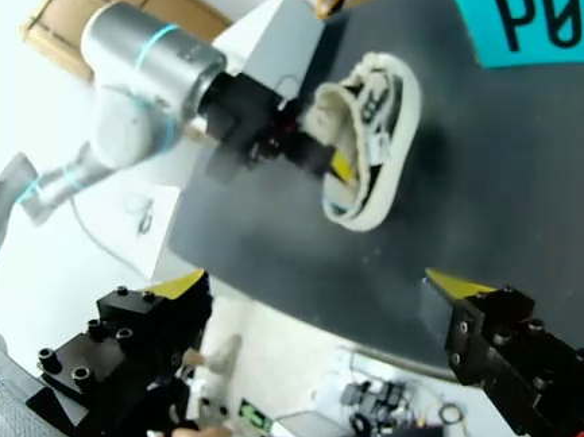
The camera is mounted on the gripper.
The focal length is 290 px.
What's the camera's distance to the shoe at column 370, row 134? Around 296 mm.
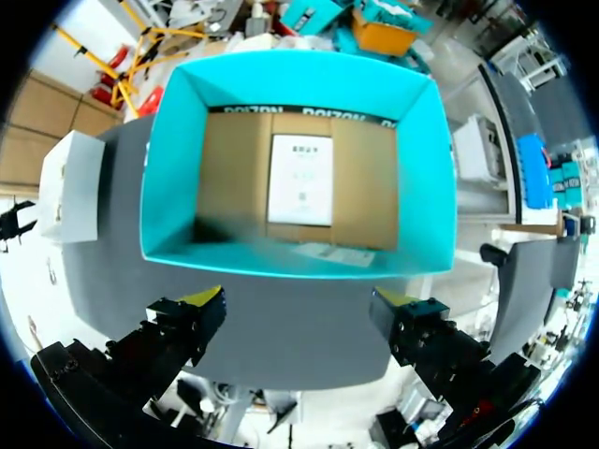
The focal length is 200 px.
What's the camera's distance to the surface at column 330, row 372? Around 356 mm.
